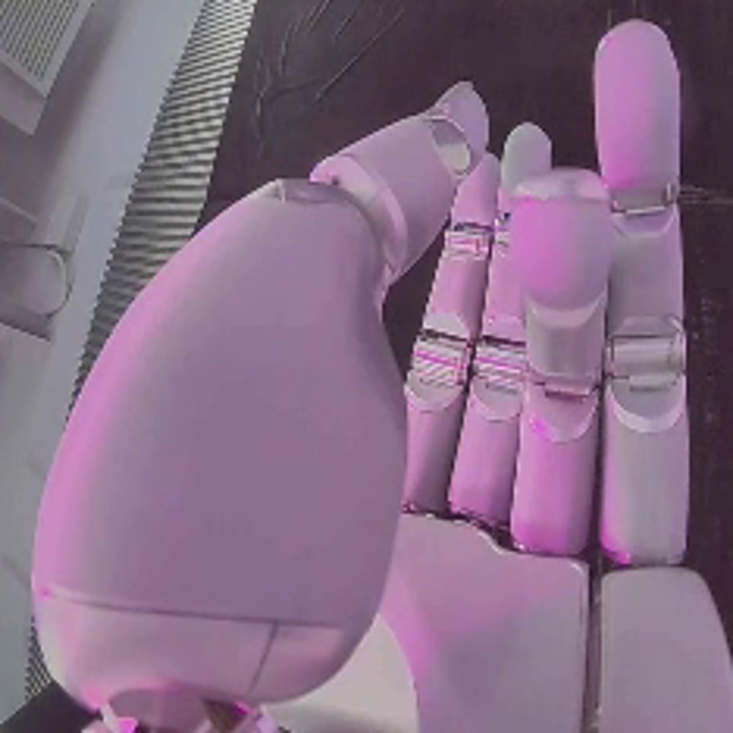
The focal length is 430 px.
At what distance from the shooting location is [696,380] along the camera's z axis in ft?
1.895

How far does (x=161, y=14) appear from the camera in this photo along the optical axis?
1.503 meters

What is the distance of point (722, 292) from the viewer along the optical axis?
567mm

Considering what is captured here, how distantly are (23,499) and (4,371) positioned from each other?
1.394 ft

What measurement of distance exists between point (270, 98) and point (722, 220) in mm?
1077

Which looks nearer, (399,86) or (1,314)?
(399,86)

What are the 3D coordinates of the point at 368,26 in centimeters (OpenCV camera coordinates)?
(0.5, -67.7, 91.7)

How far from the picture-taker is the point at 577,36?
0.682m

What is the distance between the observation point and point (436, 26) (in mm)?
830

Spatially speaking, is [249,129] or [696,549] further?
[249,129]

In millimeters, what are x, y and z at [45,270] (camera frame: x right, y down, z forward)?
(-1304, -256, 1415)

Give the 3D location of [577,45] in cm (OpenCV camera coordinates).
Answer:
(43.2, -49.8, 68.2)

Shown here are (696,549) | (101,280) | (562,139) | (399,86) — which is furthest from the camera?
(101,280)

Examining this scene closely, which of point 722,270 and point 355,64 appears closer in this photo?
point 722,270

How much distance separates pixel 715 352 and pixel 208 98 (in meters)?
1.491

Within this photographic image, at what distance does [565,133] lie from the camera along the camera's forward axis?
27.00 inches

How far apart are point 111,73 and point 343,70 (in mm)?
1331

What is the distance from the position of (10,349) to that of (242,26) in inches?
53.30

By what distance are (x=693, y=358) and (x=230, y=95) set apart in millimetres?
1258

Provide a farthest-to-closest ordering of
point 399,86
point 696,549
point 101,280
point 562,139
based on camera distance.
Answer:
point 101,280, point 399,86, point 562,139, point 696,549

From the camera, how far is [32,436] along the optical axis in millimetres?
1309

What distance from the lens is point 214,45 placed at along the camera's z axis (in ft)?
4.254

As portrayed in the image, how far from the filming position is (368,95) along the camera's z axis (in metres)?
0.887
